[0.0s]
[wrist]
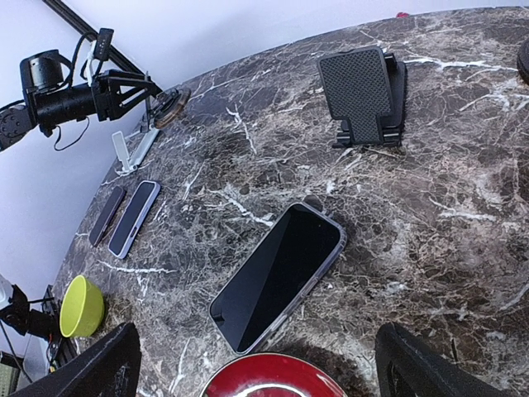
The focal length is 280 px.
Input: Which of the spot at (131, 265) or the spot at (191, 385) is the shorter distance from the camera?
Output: The spot at (191, 385) is in front.
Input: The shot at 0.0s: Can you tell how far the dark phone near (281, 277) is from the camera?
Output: 24.6 cm from the camera.
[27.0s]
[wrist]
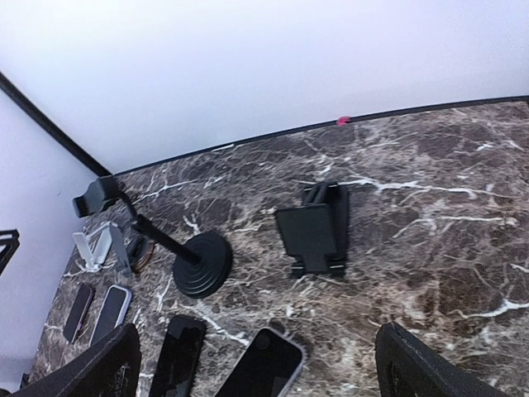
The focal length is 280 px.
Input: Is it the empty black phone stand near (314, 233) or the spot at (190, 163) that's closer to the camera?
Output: The nearer one is the empty black phone stand near (314, 233).
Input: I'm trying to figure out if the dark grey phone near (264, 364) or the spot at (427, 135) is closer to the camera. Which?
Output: The dark grey phone near (264, 364) sits closer.
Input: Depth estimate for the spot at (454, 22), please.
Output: Depth: 28.8 cm.
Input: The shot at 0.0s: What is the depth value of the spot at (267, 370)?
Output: Estimated at 20.1 cm.
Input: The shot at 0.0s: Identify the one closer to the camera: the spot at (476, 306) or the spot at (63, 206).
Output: The spot at (476, 306) is closer.
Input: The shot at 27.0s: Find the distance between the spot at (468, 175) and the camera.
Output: About 30.9 cm.
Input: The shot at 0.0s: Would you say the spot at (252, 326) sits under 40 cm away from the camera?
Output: yes
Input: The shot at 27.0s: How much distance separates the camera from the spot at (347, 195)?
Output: That's 38.6 cm.
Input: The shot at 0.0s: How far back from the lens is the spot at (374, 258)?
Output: The spot at (374, 258) sits about 21.4 cm away.
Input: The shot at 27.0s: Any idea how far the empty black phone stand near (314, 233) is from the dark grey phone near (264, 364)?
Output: Straight line: 16.8 cm.
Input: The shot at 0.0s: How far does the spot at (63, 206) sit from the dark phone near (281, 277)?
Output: Estimated: 74.7 cm.
